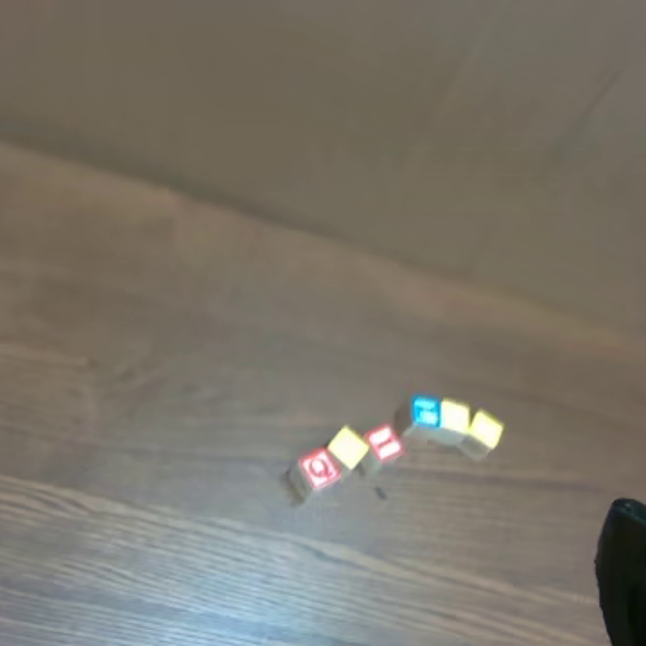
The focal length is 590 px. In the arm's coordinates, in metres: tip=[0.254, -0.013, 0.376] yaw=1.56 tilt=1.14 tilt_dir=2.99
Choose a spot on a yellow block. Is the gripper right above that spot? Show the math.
Yellow block: at (349, 447)
Going straight down, the gripper lands: below the picture
Offset right in the picture ≈ 0.172 m
Offset up in the picture ≈ 0.204 m
Picture right, in the arm's axes = (cos(yaw), sin(yaw)) = (cos(1.56), sin(1.56)) = (0.011, 1.000)
Picture up, in the arm's axes = (-sin(yaw), cos(yaw)) = (-1.000, 0.011)
Move = offset right × picture right + offset up × picture up = 0.172 × (0.011, 1.000) + 0.204 × (-1.000, 0.011) = (-0.202, 0.174) m
Goal = tip + move = (0.254, -0.013) + (-0.202, 0.174) = (0.052, 0.161) m
Length of the move = √((-0.202)² + 0.174²) = 0.267 m
Lined up (within 0.02 m)? 0.267 ≥ 0.02, so no
